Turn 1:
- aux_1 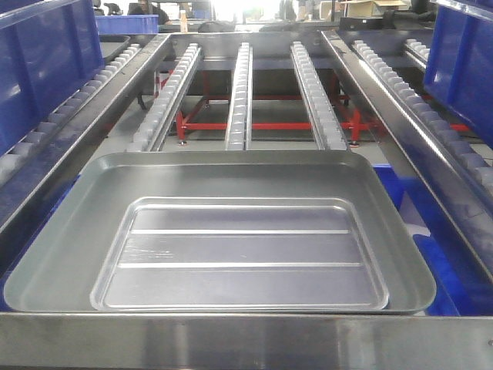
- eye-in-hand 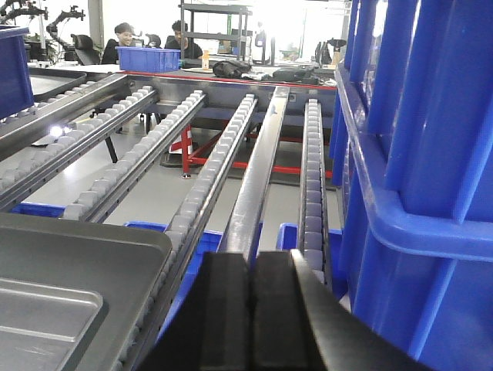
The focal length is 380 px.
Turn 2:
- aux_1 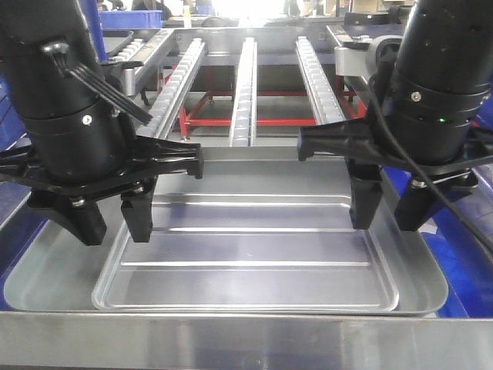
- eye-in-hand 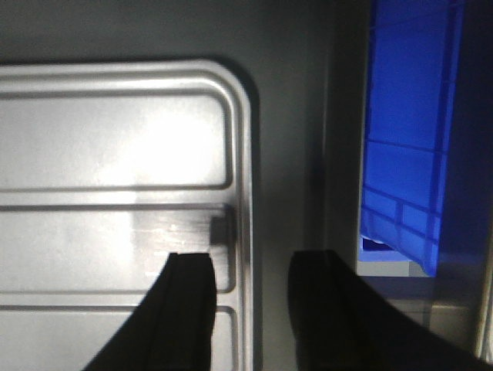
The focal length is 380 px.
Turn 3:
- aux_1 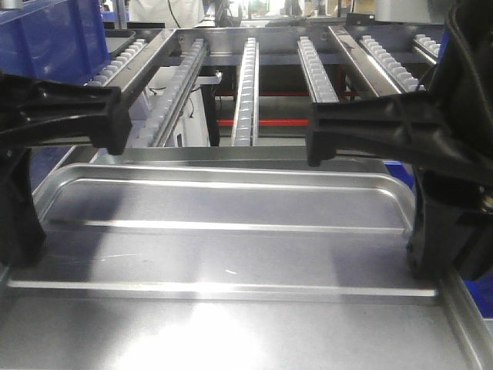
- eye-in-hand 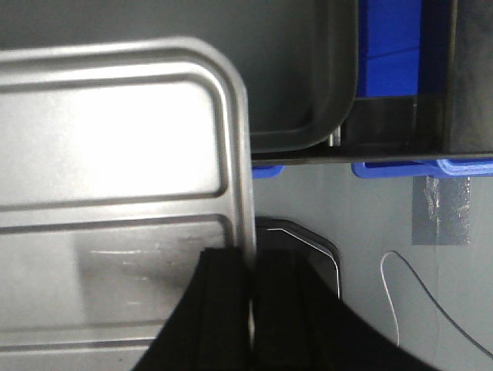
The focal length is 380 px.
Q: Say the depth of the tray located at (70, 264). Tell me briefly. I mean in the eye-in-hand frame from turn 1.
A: Along the camera's viewing axis, the tray located at (70, 264) is 39.2 cm out.
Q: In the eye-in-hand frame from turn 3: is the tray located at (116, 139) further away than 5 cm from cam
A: yes
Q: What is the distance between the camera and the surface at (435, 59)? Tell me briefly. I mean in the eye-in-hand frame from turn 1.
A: The z-distance from the camera to the surface at (435, 59) is 20.6 cm.
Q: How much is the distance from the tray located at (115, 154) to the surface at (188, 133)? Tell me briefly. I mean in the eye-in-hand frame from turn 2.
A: The distance separating the tray located at (115, 154) and the surface at (188, 133) is roughly 2.9 cm.
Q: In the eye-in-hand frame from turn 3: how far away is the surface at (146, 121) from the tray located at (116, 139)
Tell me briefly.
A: Straight-line distance, the tray located at (116, 139) to the surface at (146, 121): 1.1 cm.
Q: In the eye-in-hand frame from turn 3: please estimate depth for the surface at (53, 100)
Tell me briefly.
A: The range from the camera to the surface at (53, 100) is 11.4 cm.
